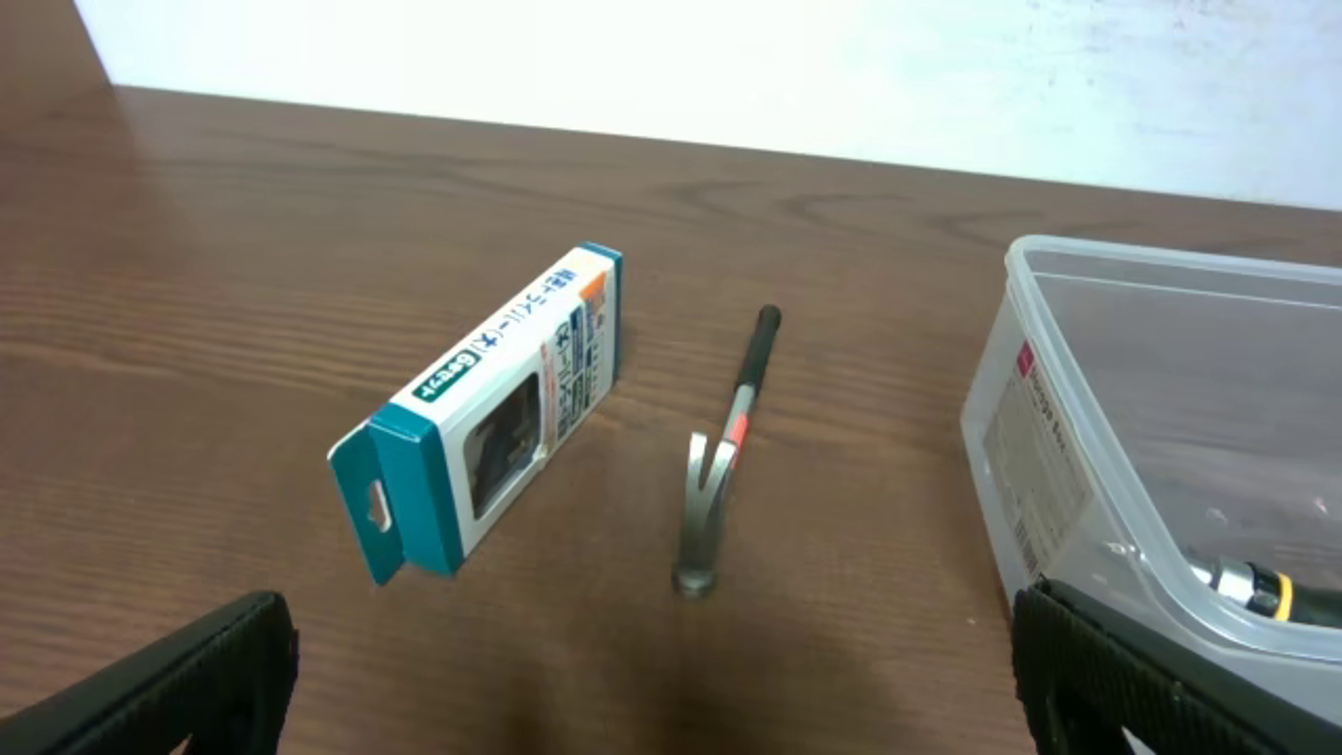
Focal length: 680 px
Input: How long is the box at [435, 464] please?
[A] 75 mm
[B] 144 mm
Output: [B]
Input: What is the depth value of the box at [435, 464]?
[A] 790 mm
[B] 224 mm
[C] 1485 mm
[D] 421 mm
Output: [B]
